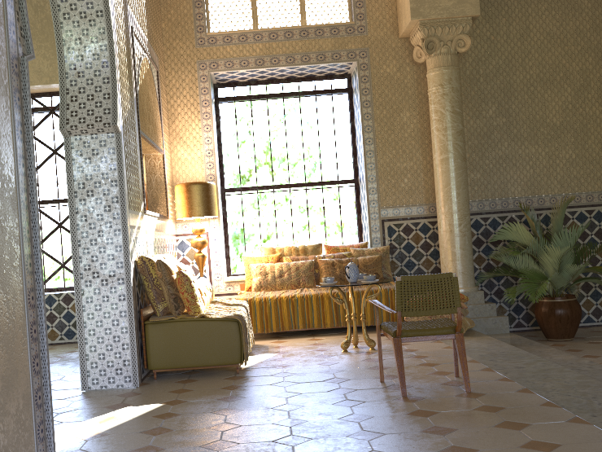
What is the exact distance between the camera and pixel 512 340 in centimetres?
1168

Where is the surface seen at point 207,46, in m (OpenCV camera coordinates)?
(-1.78, -3.41, 13.74)

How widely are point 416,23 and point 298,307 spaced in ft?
17.9

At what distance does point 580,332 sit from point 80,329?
9.12 metres

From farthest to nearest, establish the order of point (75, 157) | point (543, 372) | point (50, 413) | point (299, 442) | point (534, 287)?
point (534, 287) → point (75, 157) → point (543, 372) → point (299, 442) → point (50, 413)

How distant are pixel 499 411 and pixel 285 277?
6795 millimetres

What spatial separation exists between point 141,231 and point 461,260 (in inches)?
234

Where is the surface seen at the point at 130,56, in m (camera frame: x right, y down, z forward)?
(-2.36, -2.34, 9.90)

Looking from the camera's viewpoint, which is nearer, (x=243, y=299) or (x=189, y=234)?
(x=243, y=299)

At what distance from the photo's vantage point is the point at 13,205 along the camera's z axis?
4780 mm

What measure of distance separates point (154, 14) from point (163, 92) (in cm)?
137

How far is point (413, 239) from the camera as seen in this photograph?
545 inches

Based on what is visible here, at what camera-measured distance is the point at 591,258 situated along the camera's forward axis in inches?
507

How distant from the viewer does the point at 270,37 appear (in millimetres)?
13799

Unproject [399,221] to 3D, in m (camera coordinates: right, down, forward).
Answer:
(1.87, -0.07, 13.83)

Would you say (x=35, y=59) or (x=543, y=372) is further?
(x=35, y=59)

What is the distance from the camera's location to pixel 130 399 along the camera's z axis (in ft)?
26.0

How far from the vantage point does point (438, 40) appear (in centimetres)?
1296

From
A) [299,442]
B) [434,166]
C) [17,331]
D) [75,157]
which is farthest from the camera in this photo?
[434,166]

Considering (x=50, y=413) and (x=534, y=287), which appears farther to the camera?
(x=534, y=287)

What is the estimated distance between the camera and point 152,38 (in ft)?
40.4

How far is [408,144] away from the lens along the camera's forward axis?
45.5ft

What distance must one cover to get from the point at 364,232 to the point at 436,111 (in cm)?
283
